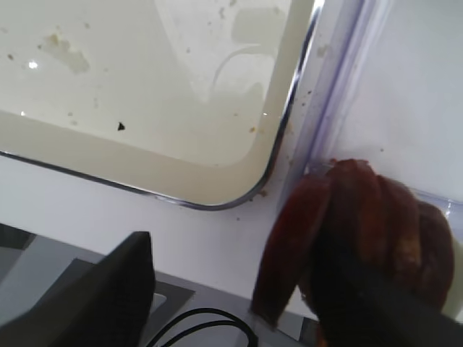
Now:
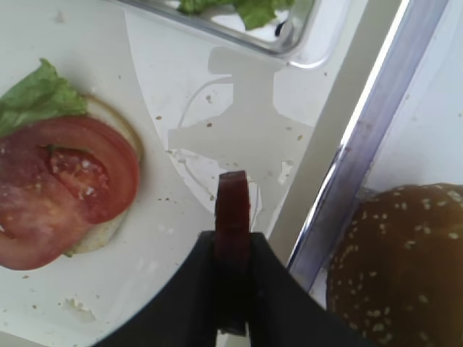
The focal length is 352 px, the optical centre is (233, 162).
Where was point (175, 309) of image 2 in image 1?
on the gripper
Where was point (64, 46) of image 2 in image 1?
out of view
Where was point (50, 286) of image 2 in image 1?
[22, 18]
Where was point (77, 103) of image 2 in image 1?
out of view
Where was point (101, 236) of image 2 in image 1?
out of view
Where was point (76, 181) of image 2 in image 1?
out of view
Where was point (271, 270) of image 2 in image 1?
on the gripper
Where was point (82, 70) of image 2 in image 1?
out of view
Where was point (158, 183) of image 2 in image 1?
out of view
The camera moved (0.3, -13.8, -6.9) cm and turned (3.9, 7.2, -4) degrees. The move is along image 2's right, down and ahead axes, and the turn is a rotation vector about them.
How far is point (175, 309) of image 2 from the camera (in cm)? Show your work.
Same point in image 1: it moves with the camera, so can't triangulate
Depth by eye ≈ 7.3 cm
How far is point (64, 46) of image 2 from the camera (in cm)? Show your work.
Same point in image 1: out of view, so can't triangulate
Depth by eye ≈ 18.2 cm
